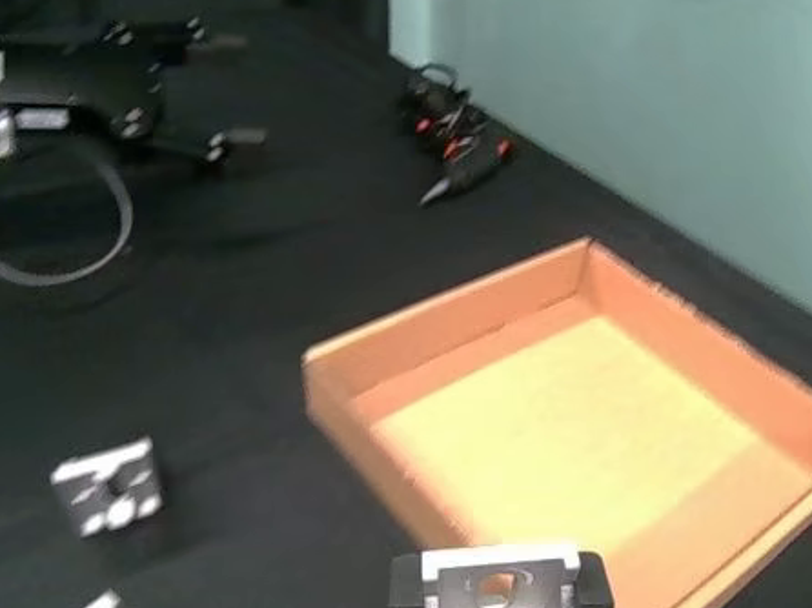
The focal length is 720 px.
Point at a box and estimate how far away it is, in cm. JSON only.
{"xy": [547, 403], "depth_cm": 39.4}
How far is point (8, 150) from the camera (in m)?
0.348
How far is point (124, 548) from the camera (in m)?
0.303
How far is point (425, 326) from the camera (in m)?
0.389
